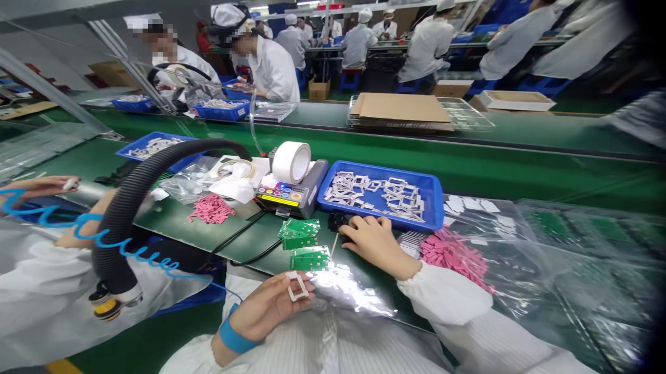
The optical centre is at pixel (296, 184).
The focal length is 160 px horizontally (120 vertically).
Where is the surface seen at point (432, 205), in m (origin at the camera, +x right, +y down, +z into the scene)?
(0.295, 0.062, 0.353)

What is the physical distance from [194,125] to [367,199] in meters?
1.346

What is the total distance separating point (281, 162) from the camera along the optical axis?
0.853 ft

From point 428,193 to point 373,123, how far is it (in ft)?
1.518

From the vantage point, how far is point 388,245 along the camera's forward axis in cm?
26.9

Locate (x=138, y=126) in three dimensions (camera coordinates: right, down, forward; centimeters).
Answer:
(-145.0, -70.8, 147.7)

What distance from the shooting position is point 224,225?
418 millimetres

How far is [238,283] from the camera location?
45.0cm

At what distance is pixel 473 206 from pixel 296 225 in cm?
41.3

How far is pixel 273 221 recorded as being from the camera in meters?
0.447

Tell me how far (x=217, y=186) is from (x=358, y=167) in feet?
1.154

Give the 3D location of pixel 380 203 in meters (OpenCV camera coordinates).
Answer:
(0.213, 0.066, 0.414)

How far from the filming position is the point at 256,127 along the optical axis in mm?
851

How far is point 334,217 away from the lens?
14.78 inches

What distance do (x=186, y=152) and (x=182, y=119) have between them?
103.1 cm

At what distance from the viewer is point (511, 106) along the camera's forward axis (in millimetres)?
1304

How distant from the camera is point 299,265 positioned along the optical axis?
1.086 feet

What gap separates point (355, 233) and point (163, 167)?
334 millimetres
